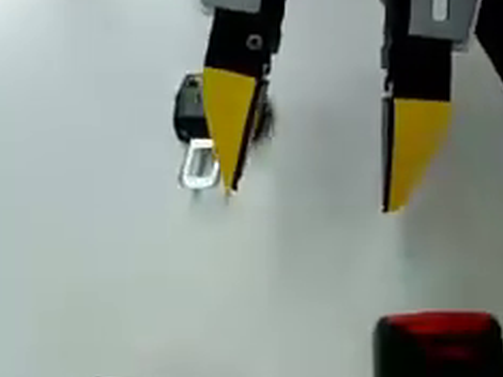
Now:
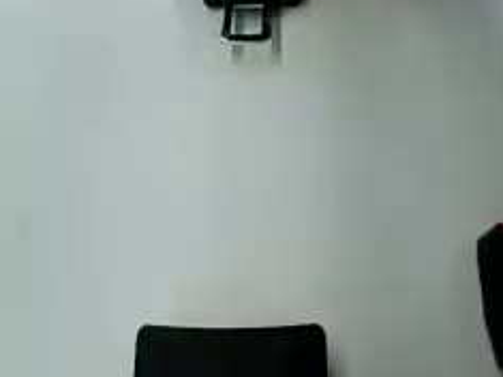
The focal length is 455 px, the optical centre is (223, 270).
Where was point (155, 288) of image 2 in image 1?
[113, 351]
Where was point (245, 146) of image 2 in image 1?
[194, 243]
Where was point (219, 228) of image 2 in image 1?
[165, 308]
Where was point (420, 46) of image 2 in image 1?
[360, 149]
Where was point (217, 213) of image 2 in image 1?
[165, 296]
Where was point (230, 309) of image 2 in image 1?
[165, 371]
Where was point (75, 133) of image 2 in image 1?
[69, 224]
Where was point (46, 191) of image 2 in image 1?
[42, 269]
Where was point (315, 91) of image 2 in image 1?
[259, 196]
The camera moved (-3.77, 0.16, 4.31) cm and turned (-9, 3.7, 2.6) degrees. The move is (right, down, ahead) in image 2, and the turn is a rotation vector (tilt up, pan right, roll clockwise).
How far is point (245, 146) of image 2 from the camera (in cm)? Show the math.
Match in image 1: (194, 243)
Lens distortion: small
With the camera's turn undone = (194, 243) rotated by (9, -3.7, -2.6) degrees = (160, 172)
Disparity in x = 160 - 245 = -85 px
Pixels from centre = 160 - 223 = -63 px
Depth = (focal length * move right - pixels from centre * move ahead) / disparity = (455 * (-3.77) - (-63) * 4.31) / (-85) = (-1715.35 - (-271.53)) / (-85) = -1443.82 / (-85) = 17.0 cm
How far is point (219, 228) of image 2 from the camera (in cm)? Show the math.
Match in image 1: (165, 308)
Lens distortion: small
With the camera's turn undone = (165, 308) rotated by (9, -3.7, -2.6) degrees = (135, 240)
Disparity in x = 135 - 219 = -84 px
Pixels from centre = 135 - 223 = -88 px
Depth = (focal length * move right - pixels from centre * move ahead) / disparity = (455 * (-3.77) - (-88) * 4.31) / (-84) = (-1715.35 - (-379.28)) / (-84) = -1336.07 / (-84) = 15.9 cm
